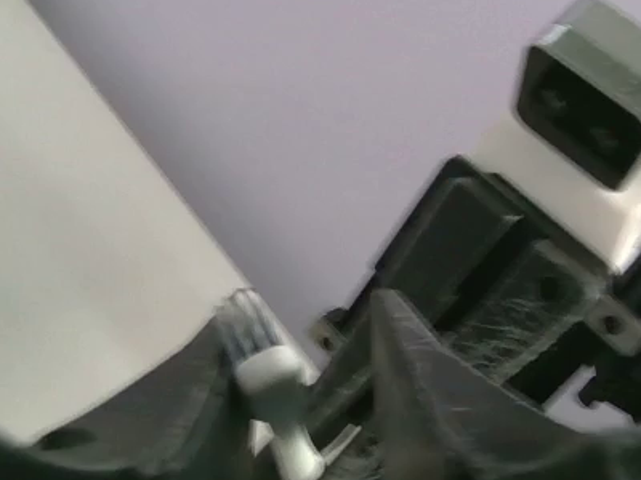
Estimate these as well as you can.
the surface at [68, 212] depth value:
60.3 centimeters.
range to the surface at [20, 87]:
66.4 centimeters.
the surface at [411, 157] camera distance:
68.5 centimeters.
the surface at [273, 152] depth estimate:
74.2 centimeters.
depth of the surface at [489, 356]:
19.3 centimeters.
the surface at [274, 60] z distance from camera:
72.0 centimeters.
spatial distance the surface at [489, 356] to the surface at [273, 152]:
57.2 centimeters.
